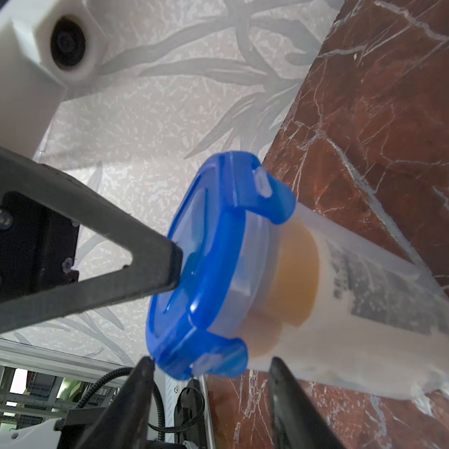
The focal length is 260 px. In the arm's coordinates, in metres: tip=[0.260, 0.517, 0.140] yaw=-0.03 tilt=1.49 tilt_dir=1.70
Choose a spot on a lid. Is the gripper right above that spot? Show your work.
Lid: pixel (206, 262)
Where the gripper would land: (209, 367)
Offset right in the picture ≈ 0.031 m
Offset up in the picture ≈ 0.015 m
Picture right, in the arm's axes = (cos(yaw), sin(yaw)) = (cos(-0.03), sin(-0.03)) = (1.000, -0.030)
Picture up, in the arm's axes = (-sin(yaw), cos(yaw)) = (0.030, 1.000)
Move = offset right × picture right + offset up × picture up = 0.031 × (1.000, -0.030) + 0.015 × (0.030, 1.000) = (0.031, 0.014) m
Target = tip + move = (0.260, 0.517) + (0.031, 0.014) = (0.291, 0.531) m
Distance to move = √(0.031² + 0.014²) = 0.034 m
Lined up (within 0.02 m)? 0.034 ≥ 0.02, so no
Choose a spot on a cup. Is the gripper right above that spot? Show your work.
Cup: pixel (367, 307)
Where the gripper would land: (209, 367)
Offset right in the picture ≈ 0.036 m
Offset up in the picture ≈ 0.019 m
Picture right, in the arm's axes = (cos(yaw), sin(yaw)) = (cos(-0.03), sin(-0.03)) = (1.000, -0.030)
Picture up, in the arm's axes = (-sin(yaw), cos(yaw)) = (0.030, 1.000)
Move = offset right × picture right + offset up × picture up = 0.036 × (1.000, -0.030) + 0.019 × (0.030, 1.000) = (0.037, 0.018) m
Target = tip + move = (0.260, 0.517) + (0.037, 0.018) = (0.297, 0.535) m
Distance to move = √(0.037² + 0.018²) = 0.041 m
Lined up (within 0.02 m)? 0.041 ≥ 0.02, so no
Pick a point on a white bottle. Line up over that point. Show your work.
White bottle: pixel (294, 282)
Where the gripper would land: (209, 367)
Offset right in the picture ≈ 0.037 m
Offset up in the picture ≈ 0.015 m
Picture right, in the arm's axes = (cos(yaw), sin(yaw)) = (cos(-0.03), sin(-0.03)) = (1.000, -0.030)
Picture up, in the arm's axes = (-sin(yaw), cos(yaw)) = (0.030, 1.000)
Move = offset right × picture right + offset up × picture up = 0.037 × (1.000, -0.030) + 0.015 × (0.030, 1.000) = (0.037, 0.014) m
Target = tip + move = (0.260, 0.517) + (0.037, 0.014) = (0.297, 0.531) m
Distance to move = √(0.037² + 0.014²) = 0.040 m
Lined up to begin with (within 0.02 m)? 0.040 ≥ 0.02, so no
